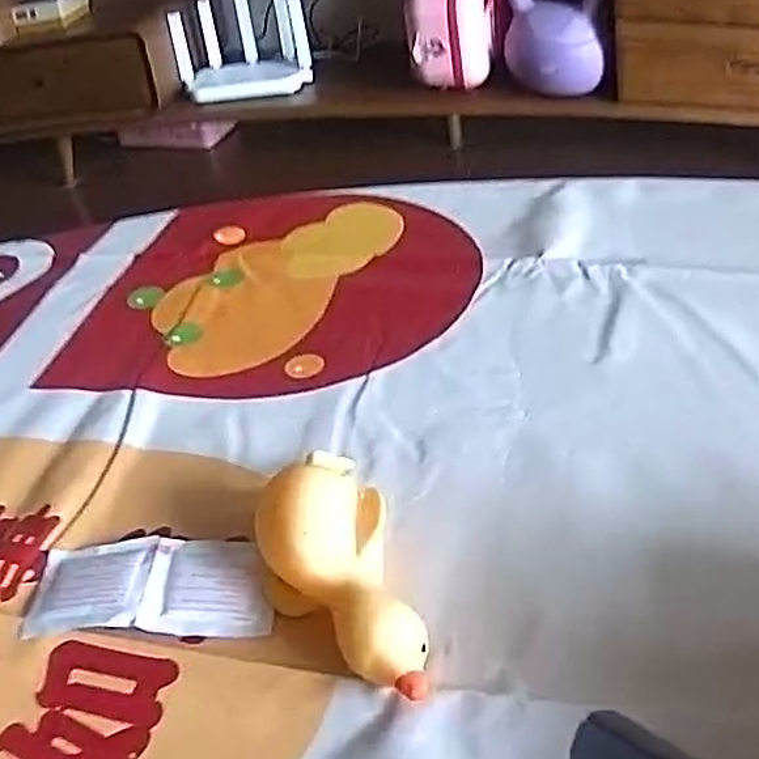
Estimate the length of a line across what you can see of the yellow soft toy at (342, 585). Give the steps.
Physical size ≈ 4.0 cm
Endpoints: (276, 608), (384, 572)
Apparent size = √((384 - 276)² + (608 - 572)²) = 114 px
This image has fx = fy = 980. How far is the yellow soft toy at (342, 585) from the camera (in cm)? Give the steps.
Distance = focal length · physical size / apparent size = 980 · 4.0 / 114 = 34.4 cm
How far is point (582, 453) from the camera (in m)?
0.377
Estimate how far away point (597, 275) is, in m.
0.468
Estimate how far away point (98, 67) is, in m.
1.672
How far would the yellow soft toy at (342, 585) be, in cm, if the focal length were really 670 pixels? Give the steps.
Distance = focal length · physical size / apparent size = 670 · 4.0 / 114 = 23.5 cm
